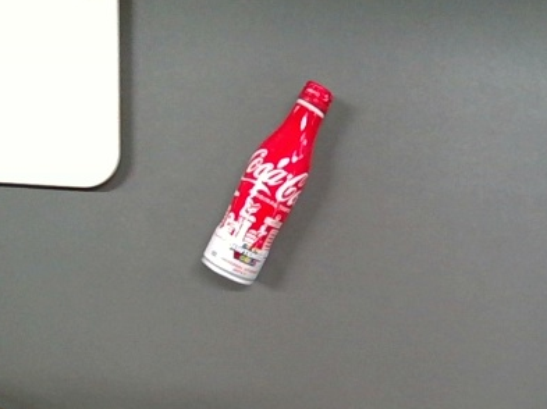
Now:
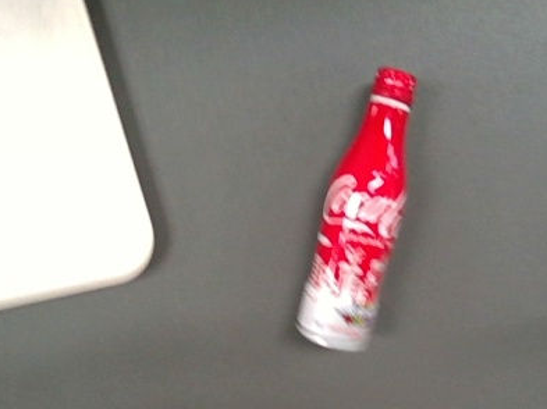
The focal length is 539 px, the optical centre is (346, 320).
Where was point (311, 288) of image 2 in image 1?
[218, 228]
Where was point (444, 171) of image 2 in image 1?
[346, 173]
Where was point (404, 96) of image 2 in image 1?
[320, 105]
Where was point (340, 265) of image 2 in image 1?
[241, 213]
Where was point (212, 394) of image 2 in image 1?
[127, 299]
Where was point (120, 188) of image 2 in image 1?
[104, 121]
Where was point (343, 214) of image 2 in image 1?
[253, 177]
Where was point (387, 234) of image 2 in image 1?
[281, 198]
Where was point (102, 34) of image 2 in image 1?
[125, 11]
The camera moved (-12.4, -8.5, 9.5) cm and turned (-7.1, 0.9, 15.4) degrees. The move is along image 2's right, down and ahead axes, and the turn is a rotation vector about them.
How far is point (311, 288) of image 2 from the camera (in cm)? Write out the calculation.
Match in image 1: (218, 228)
Lens distortion: small
Corrected for the turn = (218, 228) rotated by (7.1, -0.9, -15.4) degrees = (176, 198)
Parallax in x = 176 - 311 = -135 px
Pixels from centre = 176 - 346 = -170 px
Depth = (focal length · move right - pixels from centre · move ahead) / parallax = (539 · (-12.4) - (-170) · 9.5) / (-135) = (-6683.6 - (-1615)) / (-135) = -5068.6 / (-135) = 37.5 cm
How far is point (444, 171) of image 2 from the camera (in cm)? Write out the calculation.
Match in image 1: (346, 173)
Lens distortion: small
Corrected for the turn = (346, 173) rotated by (7.1, -0.9, -15.4) degrees = (288, 106)
Parallax in x = 288 - 444 = -156 px
Pixels from centre = 288 - 346 = -58 px
Depth = (focal length · move right - pixels from centre · move ahead) / parallax = (539 · (-12.4) - (-58) · 9.5) / (-156) = (-6683.6 - (-551)) / (-156) = -6132.6 / (-156) = 39.3 cm
